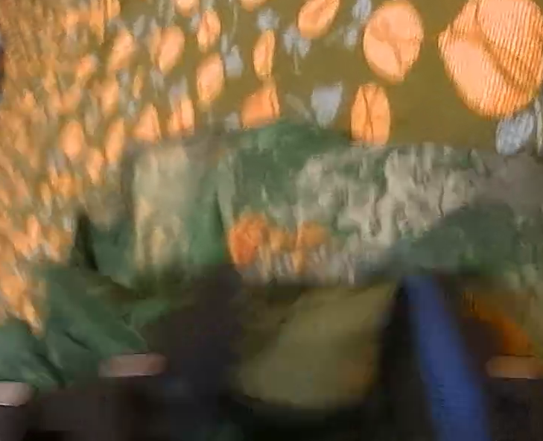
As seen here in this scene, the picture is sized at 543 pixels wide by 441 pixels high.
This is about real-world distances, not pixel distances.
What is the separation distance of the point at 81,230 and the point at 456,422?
41.4 centimetres

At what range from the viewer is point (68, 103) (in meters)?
0.57

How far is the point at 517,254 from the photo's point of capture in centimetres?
11.6

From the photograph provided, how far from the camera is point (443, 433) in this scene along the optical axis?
0.209 ft

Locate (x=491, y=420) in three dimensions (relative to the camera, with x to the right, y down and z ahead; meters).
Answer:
(0.033, 0.033, 0.061)

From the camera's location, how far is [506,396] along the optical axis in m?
0.07

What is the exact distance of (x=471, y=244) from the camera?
0.408ft

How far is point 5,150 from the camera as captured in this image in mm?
1028

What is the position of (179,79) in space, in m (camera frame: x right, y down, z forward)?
(-0.075, -0.110, 0.348)

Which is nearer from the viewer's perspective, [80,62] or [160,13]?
[160,13]

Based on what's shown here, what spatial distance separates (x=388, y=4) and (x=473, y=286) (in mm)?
139

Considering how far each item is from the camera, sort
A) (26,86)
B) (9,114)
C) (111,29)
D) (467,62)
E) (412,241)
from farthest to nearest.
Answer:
(9,114) > (26,86) > (111,29) > (467,62) > (412,241)

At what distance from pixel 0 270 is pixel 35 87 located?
1.293ft

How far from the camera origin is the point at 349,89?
20.8 centimetres

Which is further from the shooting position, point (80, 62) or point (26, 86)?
point (26, 86)

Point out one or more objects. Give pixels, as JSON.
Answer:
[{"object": "printed cloth", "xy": [370, 205]}]

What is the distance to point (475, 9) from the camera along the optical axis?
158 mm

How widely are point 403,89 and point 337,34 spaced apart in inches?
2.15
